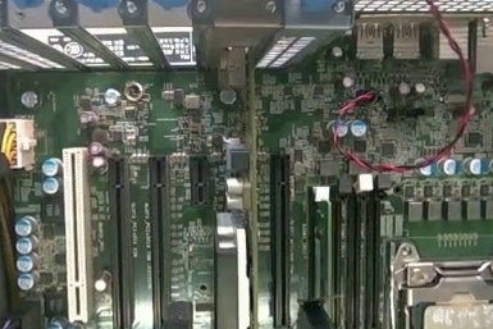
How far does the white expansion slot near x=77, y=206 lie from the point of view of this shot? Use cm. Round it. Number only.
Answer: 25
